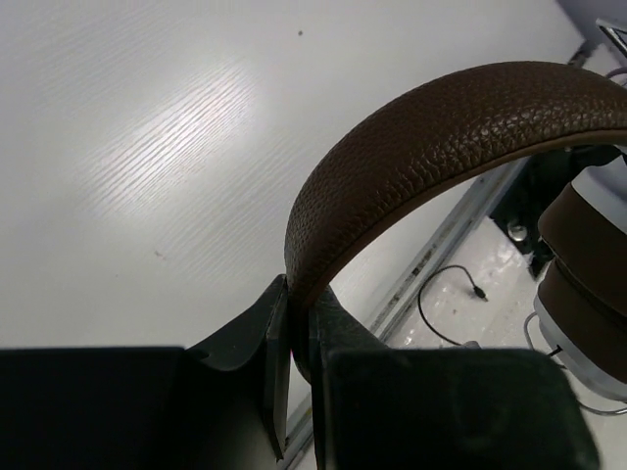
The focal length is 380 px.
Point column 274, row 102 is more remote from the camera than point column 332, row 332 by 12.0 inches.
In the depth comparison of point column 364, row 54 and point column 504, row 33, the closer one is point column 364, row 54.
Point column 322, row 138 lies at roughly 15.9 inches from the camera.
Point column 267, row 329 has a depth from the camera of 3.6 inches.
